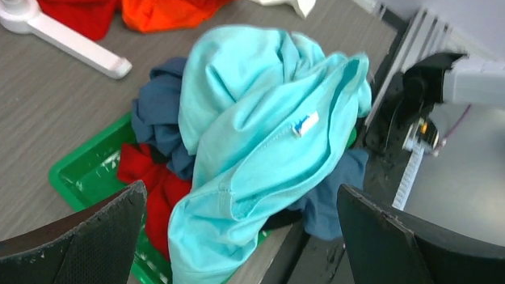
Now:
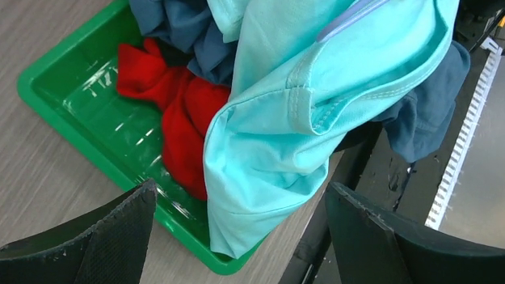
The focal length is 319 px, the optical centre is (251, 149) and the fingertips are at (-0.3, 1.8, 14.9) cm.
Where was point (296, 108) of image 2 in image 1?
[223, 203]
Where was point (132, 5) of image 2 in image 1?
[133, 125]
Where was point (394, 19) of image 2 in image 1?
[292, 148]
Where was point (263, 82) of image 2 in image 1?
[207, 185]
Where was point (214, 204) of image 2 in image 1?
[174, 265]
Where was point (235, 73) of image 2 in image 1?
[194, 175]
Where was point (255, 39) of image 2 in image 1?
[205, 157]
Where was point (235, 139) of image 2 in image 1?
[192, 219]
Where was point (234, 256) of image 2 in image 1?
out of view
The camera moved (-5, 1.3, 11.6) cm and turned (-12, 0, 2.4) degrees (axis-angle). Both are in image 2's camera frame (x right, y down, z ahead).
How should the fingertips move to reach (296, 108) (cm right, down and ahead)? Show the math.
In image 1: (223, 203)
Lens distortion: small
With the camera's turn undone = (223, 203) rotated by (12, 0, -2.4) degrees = (224, 137)
Shift in x = 224 − 296 = -72 px
Pixels from centre = 224 − 251 = -27 px
Depth = (focal length × move right − pixels from centre × move ahead) ÷ shift = (319 × (-5) − (-27) × 11.6) ÷ (-72) = (-1595 − (-313.2)) ÷ (-72) = -1281.8 ÷ (-72) = 17.8 cm
Right of the camera = (x − centre x) × depth ÷ focal length = (296 − 251) × 17.8 ÷ 319 = 2.5 cm
Down from the camera = (y − centre y) × depth ÷ focal length = (108 − 149) × 17.8 ÷ 319 = -2.3 cm
Offset = (right, down, depth) − fingertips = (2.5, -2.3, 17.8) − (-0.3, 1.8, 14.9) = (2.8, -4.1, 2.9) cm
Is that point where the fingertips would close? no
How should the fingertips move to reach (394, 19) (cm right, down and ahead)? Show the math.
In image 1: (292, 148)
Lens distortion: small
With the camera's turn undone = (292, 148) rotated by (12, 0, -2.4) degrees = (291, 78)
Shift in x = 291 − 394 = -103 px
Pixels from centre = 291 − 251 = 40 px
Depth = (focal length × move right − pixels from centre × move ahead) ÷ shift = (319 × (-5) − 40 × 11.6) ÷ (-103) = (-1595 − 464) ÷ (-103) = -2059 ÷ (-103) = 20.0 cm
Right of the camera = (x − centre x) × depth ÷ focal length = (394 − 251) × 20.0 ÷ 319 = 9.0 cm
Down from the camera = (y − centre y) × depth ÷ focal length = (19 − 149) × 20.0 ÷ 319 = -8.2 cm
Offset = (right, down, depth) − fingertips = (9.0, -8.2, 20.0) − (-0.3, 1.8, 14.9) = (9.3, -10.0, 5.1) cm
Is that point where the fingertips would close? no
